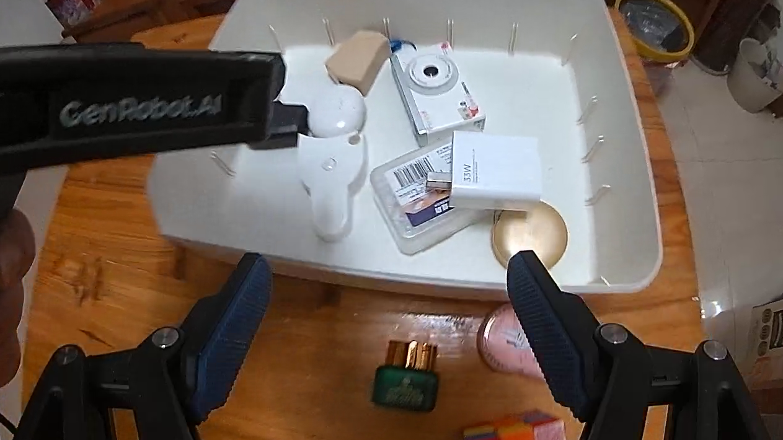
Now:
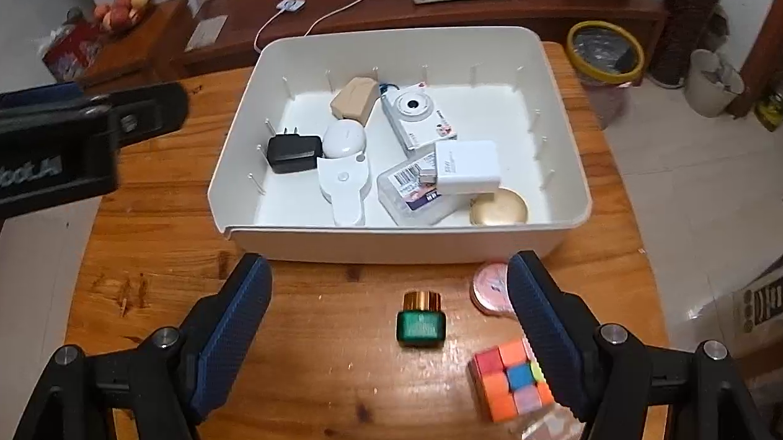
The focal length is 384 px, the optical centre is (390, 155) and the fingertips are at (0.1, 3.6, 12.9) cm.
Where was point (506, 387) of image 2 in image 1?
out of view
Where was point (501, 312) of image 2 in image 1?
[514, 370]
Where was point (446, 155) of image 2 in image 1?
[466, 156]
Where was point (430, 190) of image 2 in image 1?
[441, 199]
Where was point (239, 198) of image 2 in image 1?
[201, 179]
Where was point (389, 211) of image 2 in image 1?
[385, 217]
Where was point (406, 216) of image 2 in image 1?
[406, 228]
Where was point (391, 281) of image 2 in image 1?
[376, 310]
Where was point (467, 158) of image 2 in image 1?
[495, 162]
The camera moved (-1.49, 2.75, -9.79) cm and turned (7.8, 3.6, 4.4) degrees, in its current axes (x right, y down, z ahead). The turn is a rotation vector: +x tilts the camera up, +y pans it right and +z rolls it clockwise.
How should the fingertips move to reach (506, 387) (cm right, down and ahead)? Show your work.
Same point in image 1: out of view, so can't triangulate
Depth ≈ 21.4 cm
Right of the camera ≈ 7.7 cm
Down from the camera ≈ 15.5 cm
From the fingertips = (right, down, depth) − fingertips = (7.7, 15.5, 21.4) − (0.1, 3.6, 12.9) = (7.6, 11.9, 8.5) cm
Is that point where the fingertips would close? no
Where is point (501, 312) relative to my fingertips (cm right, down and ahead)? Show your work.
Same point in image 1: (514, 370)
Lens distortion: too large to triangulate
Depth ≈ 28.4 cm
Right of the camera ≈ 9.0 cm
Down from the camera ≈ 12.7 cm
From the fingertips = (right, down, depth) − fingertips = (9.0, 12.7, 28.4) − (0.1, 3.6, 12.9) = (8.9, 9.1, 15.5) cm
Is that point where the fingertips would close? no
